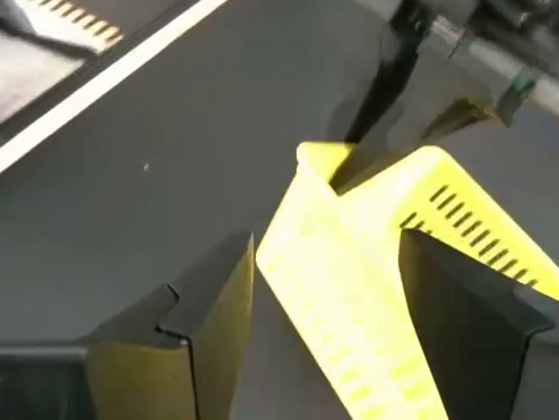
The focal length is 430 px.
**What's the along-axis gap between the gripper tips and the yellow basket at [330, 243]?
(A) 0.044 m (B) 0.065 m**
(A)

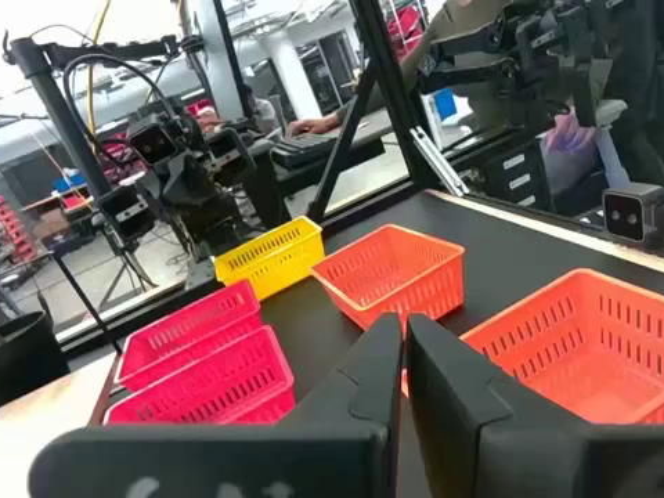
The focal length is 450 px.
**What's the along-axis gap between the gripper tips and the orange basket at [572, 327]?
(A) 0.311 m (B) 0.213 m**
(B)

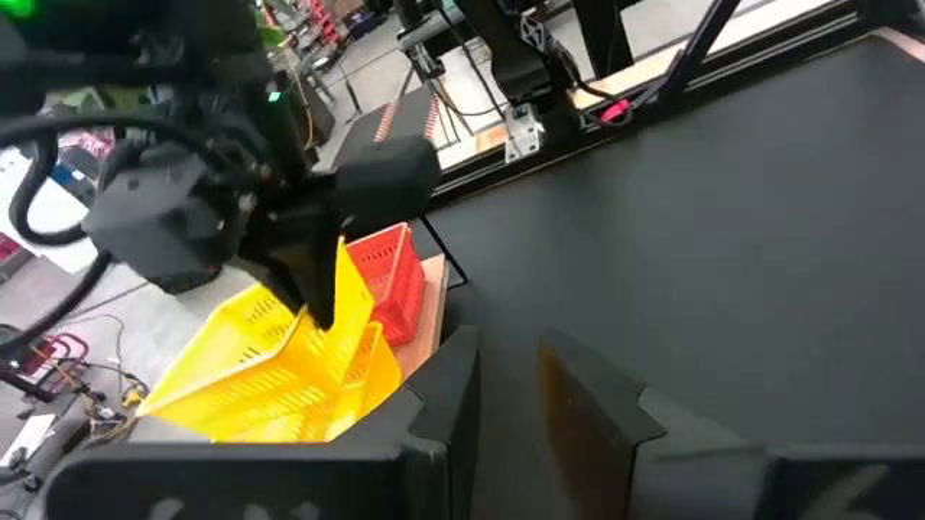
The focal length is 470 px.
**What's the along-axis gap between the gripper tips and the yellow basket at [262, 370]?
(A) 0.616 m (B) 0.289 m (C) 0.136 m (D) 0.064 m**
(C)

